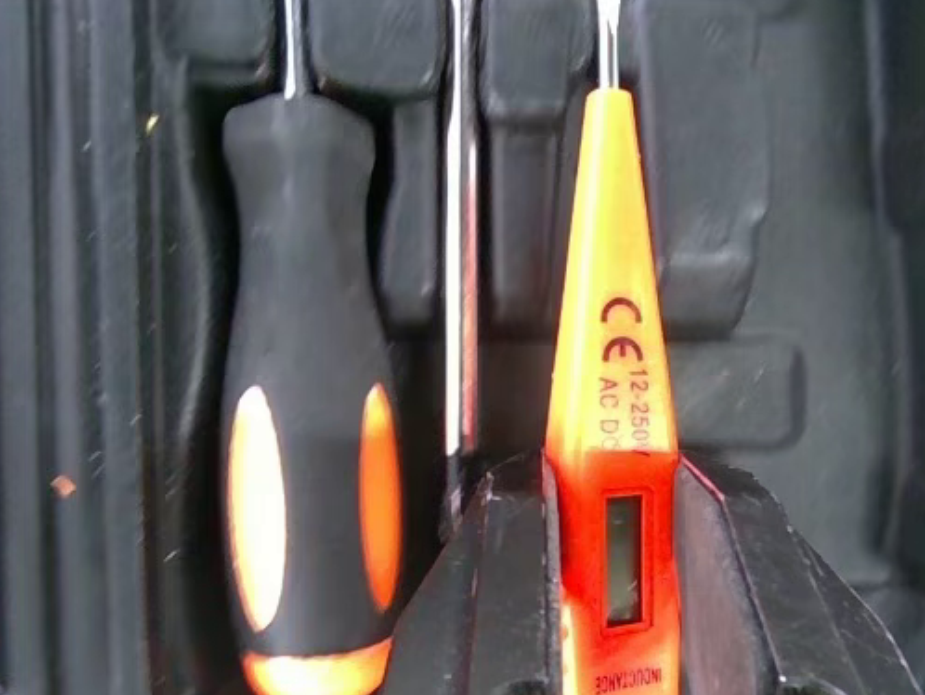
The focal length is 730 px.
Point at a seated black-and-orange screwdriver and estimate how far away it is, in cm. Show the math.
Location: (309, 491)
Edges: (228, 355), (384, 348)
Size in the image = √((384 - 228)² + (355 - 348)²) = 156 px
True size ≈ 2.0 cm
Distance = focal length · true size / size in the image = 730 · 2.0 / 156 = 9.4 cm
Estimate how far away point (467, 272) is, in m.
0.10
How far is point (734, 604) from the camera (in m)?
0.07
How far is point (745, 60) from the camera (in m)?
0.10
